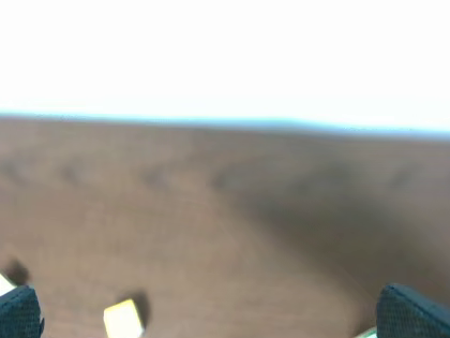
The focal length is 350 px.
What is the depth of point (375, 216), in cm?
45.5
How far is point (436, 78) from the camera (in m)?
0.453
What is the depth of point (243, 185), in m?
0.477
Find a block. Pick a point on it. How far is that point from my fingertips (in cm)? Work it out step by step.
Where the fingertips would meet: pixel (201, 312), depth ~ 9.5 cm
Block: pixel (123, 325), depth ~ 35.6 cm
Ahead = object depth - fingertip depth = 35.6 - 9.5 = 26.1 cm
Right of the fingertips ~ -8.1 cm
Down from the fingertips ~ 11.0 cm
Straight-line distance = sqrt(ahead**2 + right**2 + down**2) = sqrt(26.1**2 + (-8.1)**2 + 11.0**2) = 29.5 cm
